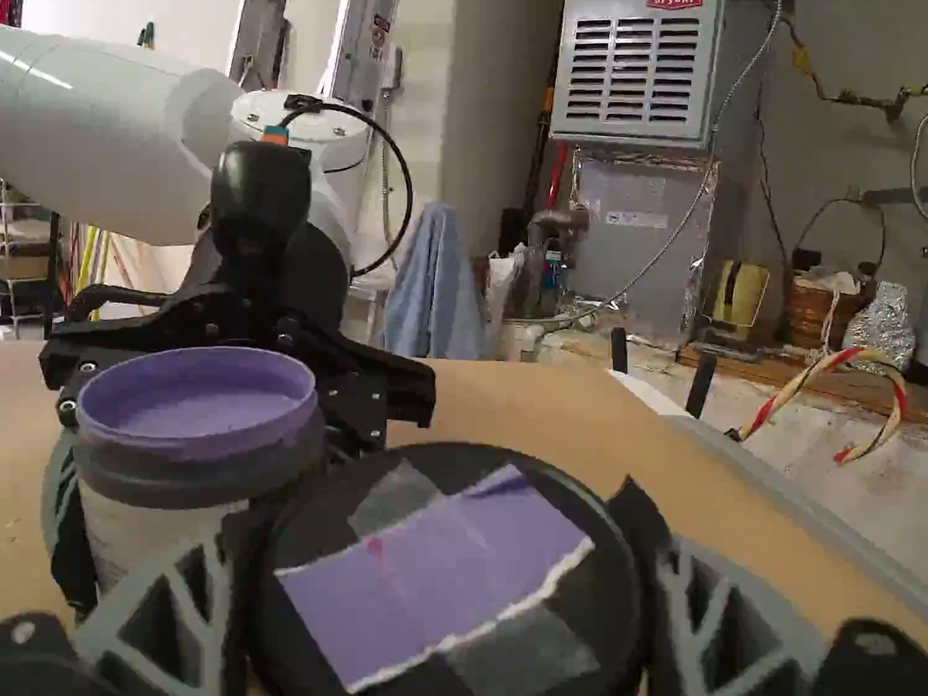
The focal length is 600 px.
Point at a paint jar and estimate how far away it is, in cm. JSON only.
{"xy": [200, 433], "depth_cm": 15.0}
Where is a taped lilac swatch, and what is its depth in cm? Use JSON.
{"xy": [486, 552], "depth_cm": 10.2}
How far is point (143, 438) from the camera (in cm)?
13.9
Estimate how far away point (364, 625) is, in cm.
8.9
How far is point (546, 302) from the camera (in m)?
1.604
